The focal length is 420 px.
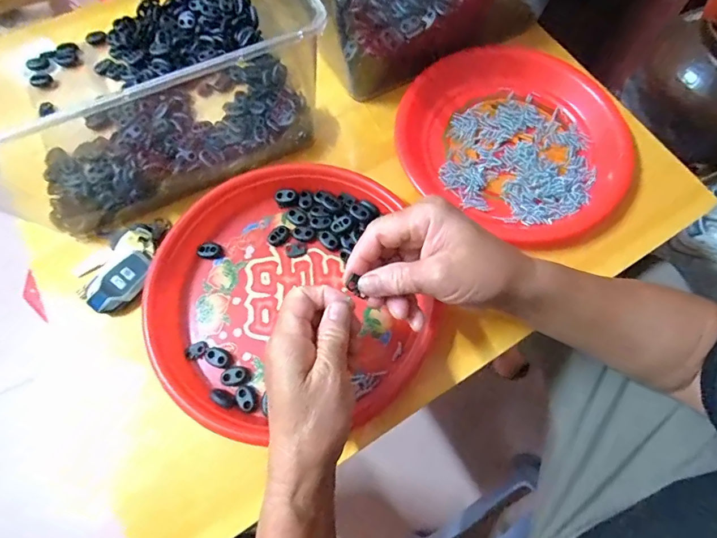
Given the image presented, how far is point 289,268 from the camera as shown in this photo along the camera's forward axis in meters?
0.391

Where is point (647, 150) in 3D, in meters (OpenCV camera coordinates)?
(0.307, -0.126, 0.422)

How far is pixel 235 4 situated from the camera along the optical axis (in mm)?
480

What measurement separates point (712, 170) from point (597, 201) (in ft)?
2.465

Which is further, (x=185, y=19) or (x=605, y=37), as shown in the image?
(x=605, y=37)

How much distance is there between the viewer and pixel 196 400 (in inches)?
12.99

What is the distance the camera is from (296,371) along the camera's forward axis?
0.808 ft

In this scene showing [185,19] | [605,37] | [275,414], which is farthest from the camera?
[605,37]

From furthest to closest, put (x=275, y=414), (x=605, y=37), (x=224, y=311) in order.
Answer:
(x=605, y=37)
(x=224, y=311)
(x=275, y=414)

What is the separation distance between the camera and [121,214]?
416 mm

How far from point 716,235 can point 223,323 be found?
95.9 cm

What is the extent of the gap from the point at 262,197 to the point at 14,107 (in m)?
0.304

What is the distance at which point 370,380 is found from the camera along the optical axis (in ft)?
1.138

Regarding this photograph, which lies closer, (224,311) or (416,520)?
(224,311)

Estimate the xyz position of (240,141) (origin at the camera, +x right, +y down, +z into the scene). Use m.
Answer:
(-0.115, -0.127, 0.431)

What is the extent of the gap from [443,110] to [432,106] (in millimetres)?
14

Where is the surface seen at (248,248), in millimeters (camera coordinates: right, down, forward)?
(-100, -19, 400)

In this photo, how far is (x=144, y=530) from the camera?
12.74 inches

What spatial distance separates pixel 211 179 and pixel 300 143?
9.0 centimetres

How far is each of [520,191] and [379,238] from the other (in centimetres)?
20.5

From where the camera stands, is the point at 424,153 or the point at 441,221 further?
the point at 424,153

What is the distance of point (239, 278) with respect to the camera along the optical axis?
390 millimetres

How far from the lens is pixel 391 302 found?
0.952 ft
